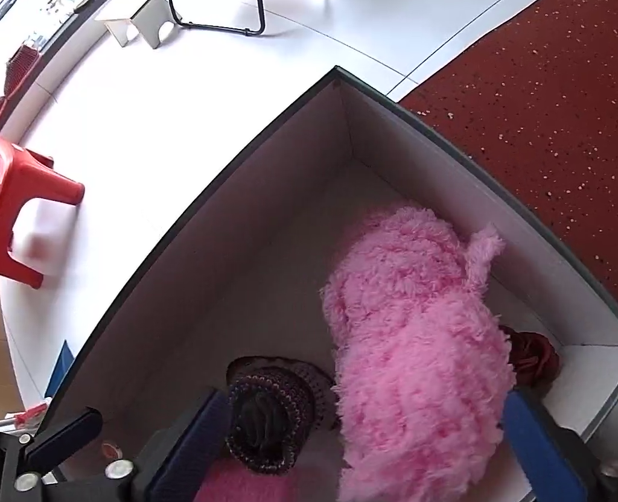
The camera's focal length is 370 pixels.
[request] Which one is closer to the lens, the red speckled worktop @ <586, 133> or pixel <172, 74>, in this image? Tell me briefly.
[reply] The red speckled worktop @ <586, 133>, by the look of it.
[request] So how far away from us is the dark red fabric flower @ <535, 356> in this picture? Tell me briefly.
[reply] About 17.1 centimetres.
[request] Measured from the camera, is the big open box @ <563, 257> farther than pixel <88, 380>?
[reply] No
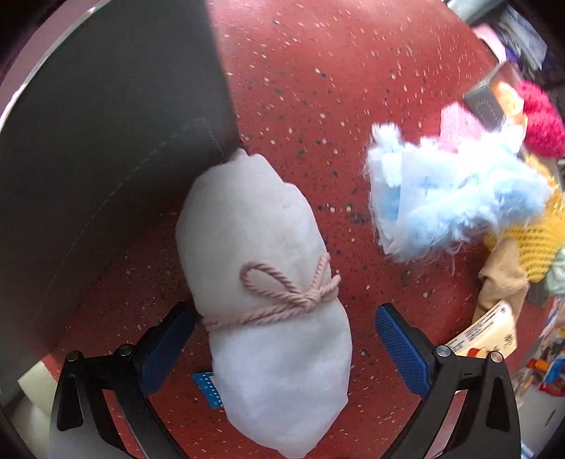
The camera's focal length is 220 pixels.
[request] Which one is closer to the lens, pixel <298, 55> or pixel <159, 373>, in this image? Tell me briefly.
[reply] Pixel <159, 373>, by the look of it.
[request] So how far away from us is pixel <201, 396> in this picture? Tell me briefly.
[reply] About 10.5 centimetres.
[request] Measured from the camera, is pixel <129, 322> farther than pixel <292, 415>?
[reply] Yes
